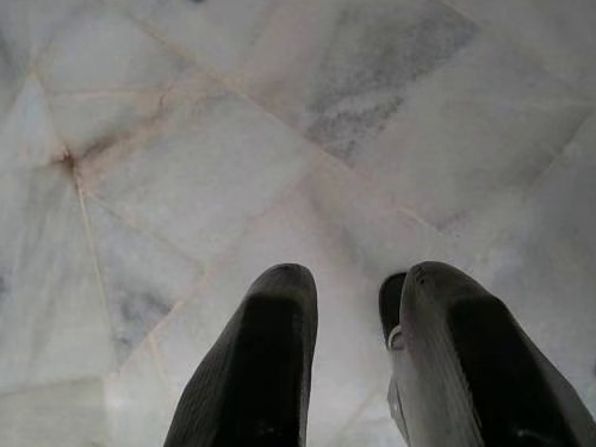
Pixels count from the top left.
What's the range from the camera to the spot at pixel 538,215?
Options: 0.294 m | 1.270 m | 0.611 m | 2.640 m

0.611 m

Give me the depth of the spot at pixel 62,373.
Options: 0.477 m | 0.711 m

0.711 m

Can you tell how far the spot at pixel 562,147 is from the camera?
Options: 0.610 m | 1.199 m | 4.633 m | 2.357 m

0.610 m

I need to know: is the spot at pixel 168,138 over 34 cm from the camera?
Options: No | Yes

Yes

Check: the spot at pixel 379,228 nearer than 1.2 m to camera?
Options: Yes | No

Yes

